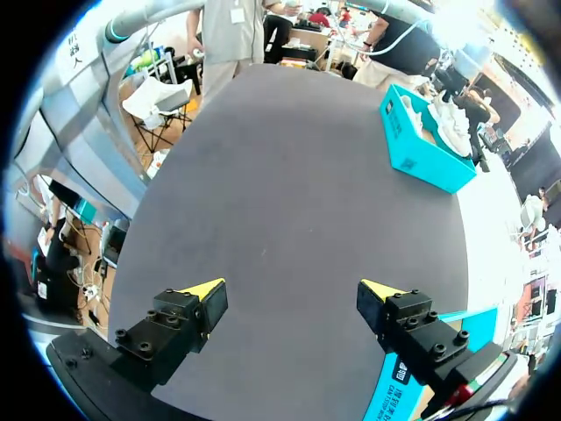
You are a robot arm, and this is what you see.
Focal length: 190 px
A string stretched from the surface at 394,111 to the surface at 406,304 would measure 64.0 cm.
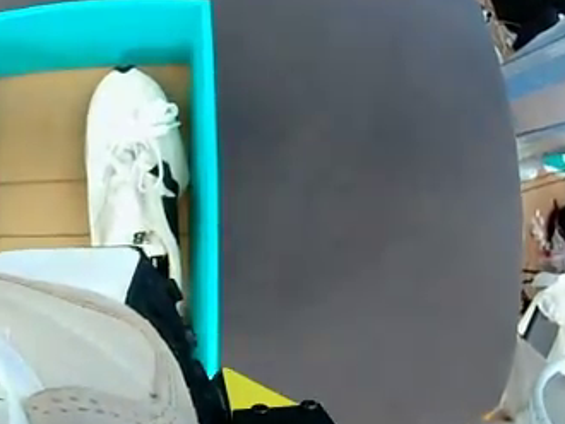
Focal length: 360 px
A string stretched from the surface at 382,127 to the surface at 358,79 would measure 7.7 cm.
